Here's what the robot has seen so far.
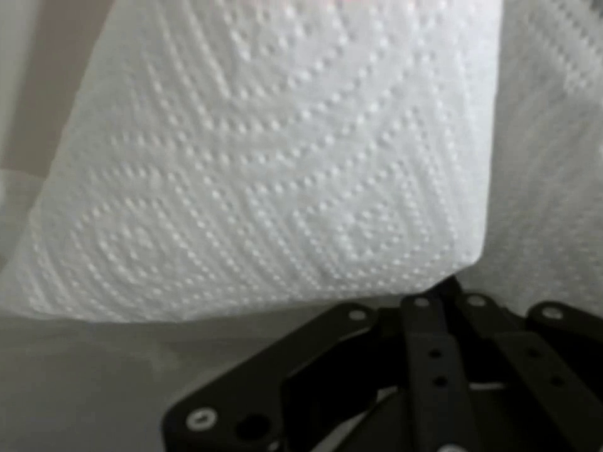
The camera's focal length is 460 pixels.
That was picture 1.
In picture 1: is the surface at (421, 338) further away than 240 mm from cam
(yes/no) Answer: No
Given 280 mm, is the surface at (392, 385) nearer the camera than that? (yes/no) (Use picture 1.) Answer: Yes
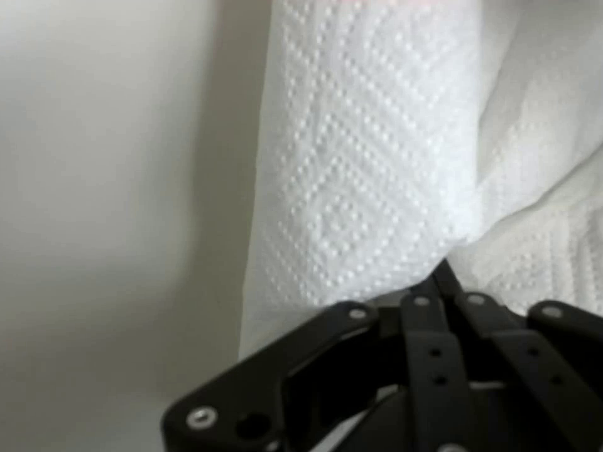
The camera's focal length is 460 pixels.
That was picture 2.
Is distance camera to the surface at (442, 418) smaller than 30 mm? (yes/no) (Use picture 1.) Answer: No
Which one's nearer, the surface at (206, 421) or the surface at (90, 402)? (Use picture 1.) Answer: The surface at (206, 421)
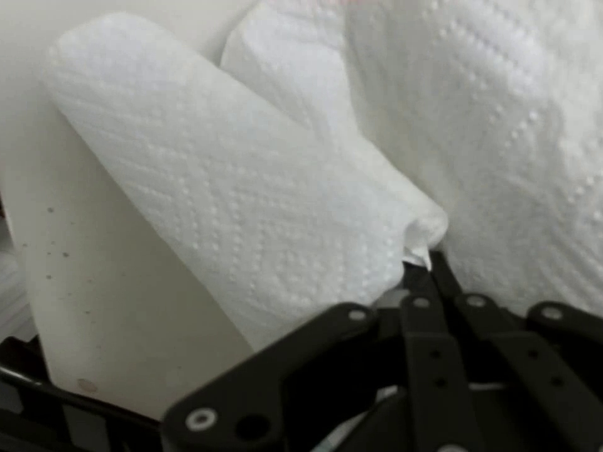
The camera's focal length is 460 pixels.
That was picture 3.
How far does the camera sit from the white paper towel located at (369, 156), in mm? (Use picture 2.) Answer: 127 mm
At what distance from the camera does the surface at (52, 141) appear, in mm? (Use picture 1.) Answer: 139 mm
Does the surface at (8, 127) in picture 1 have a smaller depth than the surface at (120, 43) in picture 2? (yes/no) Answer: Yes
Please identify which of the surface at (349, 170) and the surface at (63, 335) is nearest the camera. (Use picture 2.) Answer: The surface at (349, 170)
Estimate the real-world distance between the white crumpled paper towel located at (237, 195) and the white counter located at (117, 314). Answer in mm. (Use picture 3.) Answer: 140 mm
